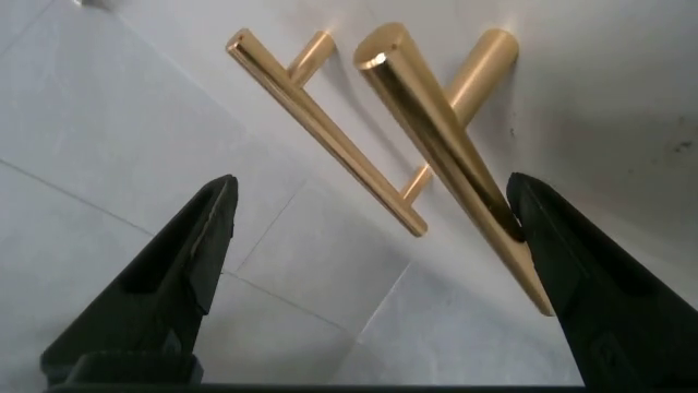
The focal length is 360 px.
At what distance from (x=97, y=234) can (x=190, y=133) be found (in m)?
0.180

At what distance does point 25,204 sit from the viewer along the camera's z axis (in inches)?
16.47

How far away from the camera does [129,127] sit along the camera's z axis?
0.446m

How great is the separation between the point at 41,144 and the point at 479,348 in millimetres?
759

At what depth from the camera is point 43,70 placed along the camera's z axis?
38.5 cm

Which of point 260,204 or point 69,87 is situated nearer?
point 69,87

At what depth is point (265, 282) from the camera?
645mm

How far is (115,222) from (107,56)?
0.211 m

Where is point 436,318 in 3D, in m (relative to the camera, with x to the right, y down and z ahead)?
(0.190, 0.269, 0.771)

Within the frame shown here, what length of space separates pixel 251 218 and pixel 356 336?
1.421ft

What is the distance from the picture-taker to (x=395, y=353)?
787mm

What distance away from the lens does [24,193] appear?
414mm

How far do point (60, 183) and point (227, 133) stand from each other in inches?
8.23

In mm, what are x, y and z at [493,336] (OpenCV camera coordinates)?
(278, 275, 684)

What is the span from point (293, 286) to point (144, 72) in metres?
0.437

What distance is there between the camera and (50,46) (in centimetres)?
38.2

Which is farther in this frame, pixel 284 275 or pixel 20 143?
pixel 284 275

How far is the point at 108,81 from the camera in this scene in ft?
1.373

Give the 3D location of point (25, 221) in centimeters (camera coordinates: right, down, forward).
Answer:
(-38.9, 3.3, 42.4)

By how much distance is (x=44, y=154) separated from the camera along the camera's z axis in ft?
1.348
